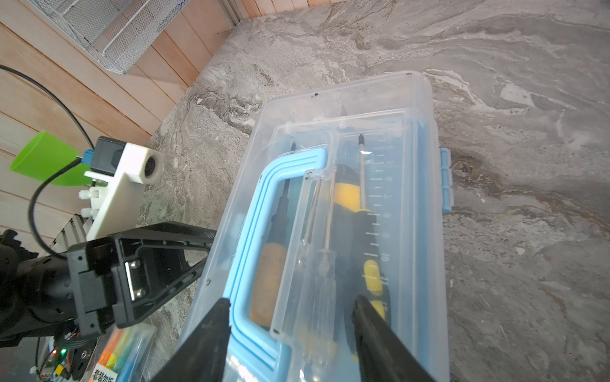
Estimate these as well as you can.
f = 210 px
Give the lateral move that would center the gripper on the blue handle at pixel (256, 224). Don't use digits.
left two centimetres
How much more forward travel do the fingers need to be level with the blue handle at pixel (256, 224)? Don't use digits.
five centimetres
